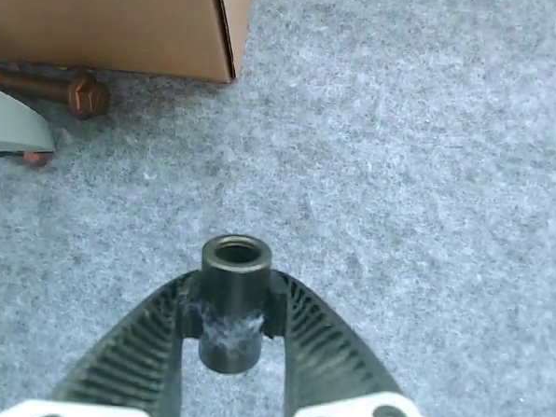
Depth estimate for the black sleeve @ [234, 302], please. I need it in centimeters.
10.9cm
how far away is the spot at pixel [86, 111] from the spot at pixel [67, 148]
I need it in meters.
0.021m
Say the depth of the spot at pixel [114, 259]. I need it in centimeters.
17.7cm
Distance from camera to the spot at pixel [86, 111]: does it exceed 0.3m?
No
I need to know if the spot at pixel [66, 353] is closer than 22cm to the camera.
Yes
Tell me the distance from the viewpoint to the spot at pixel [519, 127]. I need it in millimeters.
180mm
